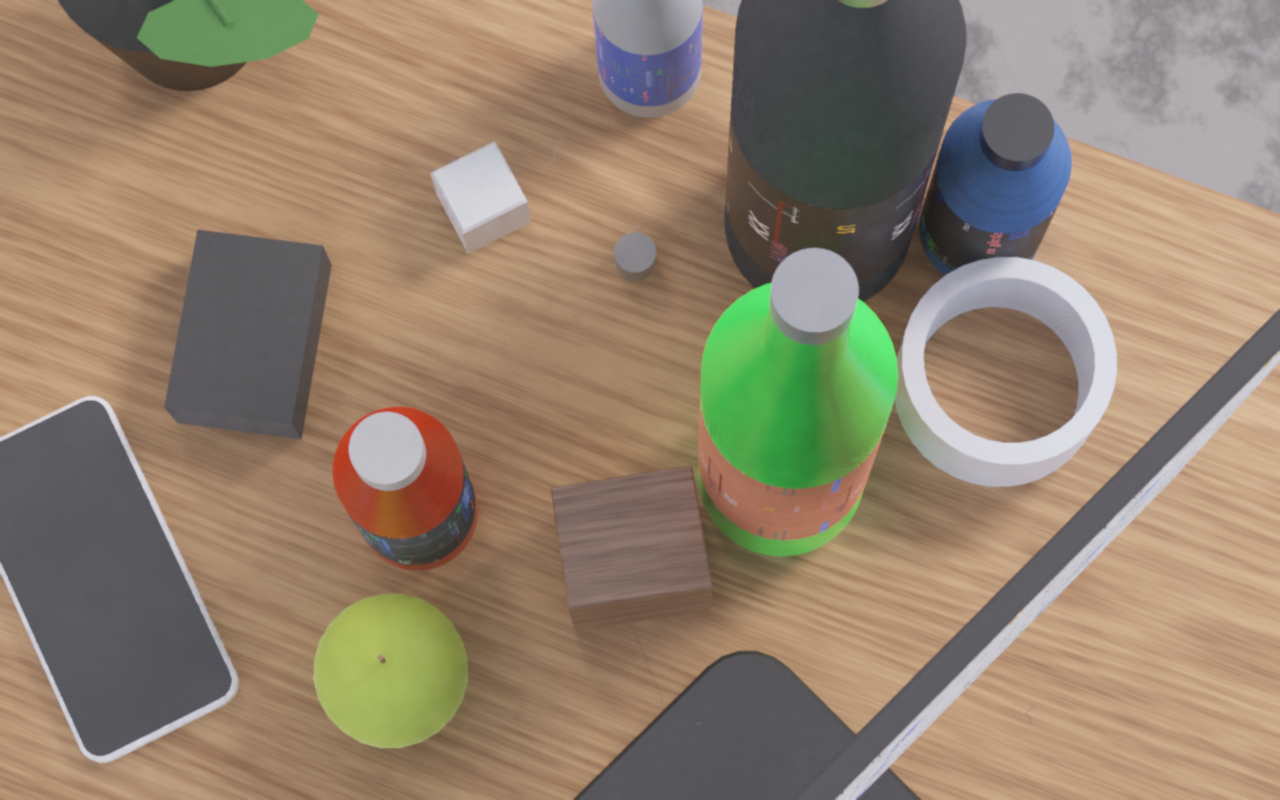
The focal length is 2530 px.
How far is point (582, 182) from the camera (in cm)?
119.4
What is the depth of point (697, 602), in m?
1.116
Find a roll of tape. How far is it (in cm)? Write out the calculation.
Position in the image: (1040, 302)
Edge pixels: (965, 480), (1044, 264)
Span in pixels = √((1044 − 965)² + (480 − 264)²) = 230 px
Actual span ≈ 10.3 cm
Depth = focal length × actual span / span in pixels = 2530 × 10.3 / 230 = 113.3 cm
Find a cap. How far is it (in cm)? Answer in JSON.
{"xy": [635, 256], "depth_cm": 116.9}
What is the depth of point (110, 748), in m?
1.125
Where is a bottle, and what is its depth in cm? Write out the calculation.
Position in the image: (793, 407)
Edge pixels: (701, 371), (883, 431)
Span in pixels = √((883 − 701)² + (431 − 371)²) = 192 px
Actual span ≈ 7.4 cm
Depth = focal length × actual span / span in pixels = 2530 × 7.4 / 192 = 97.5 cm
